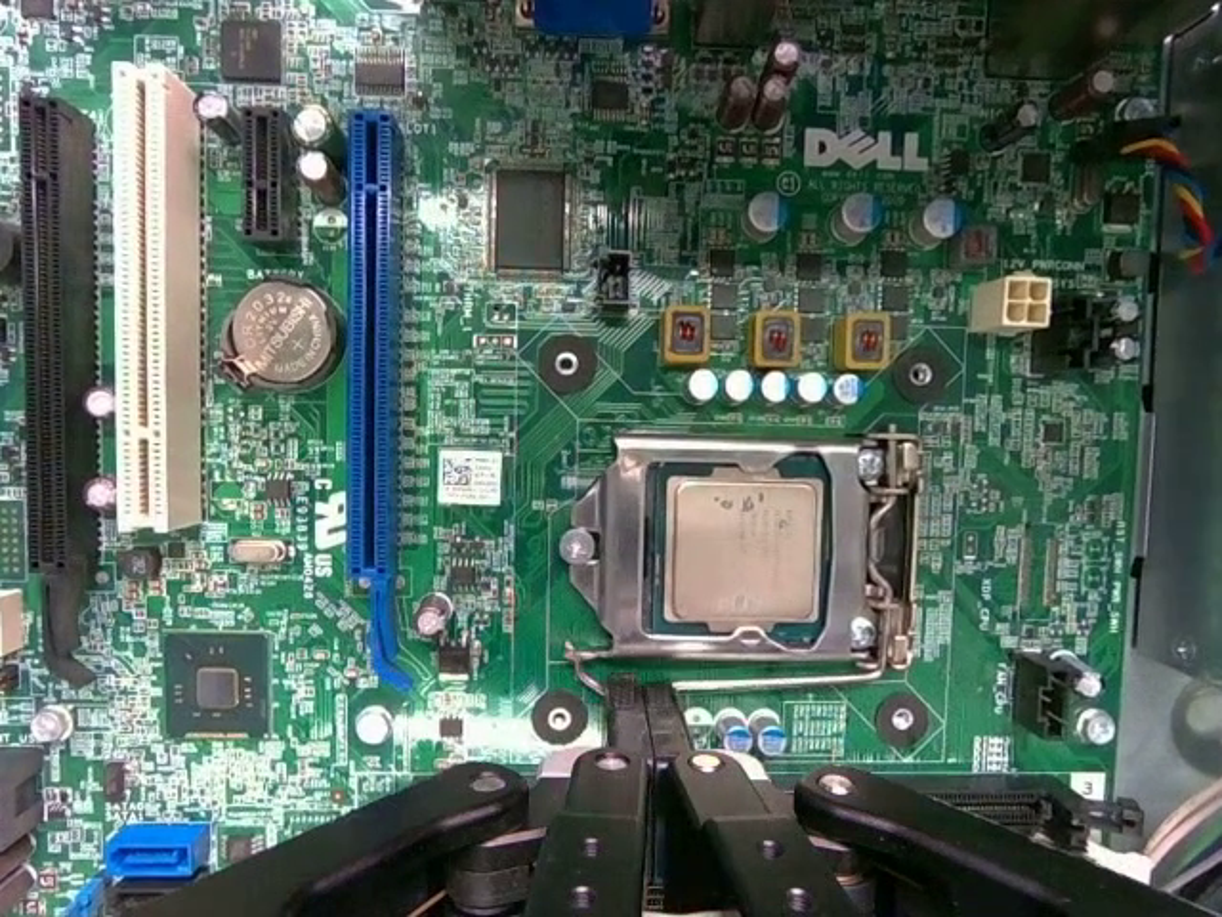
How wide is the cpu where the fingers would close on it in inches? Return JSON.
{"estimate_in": 1.3}

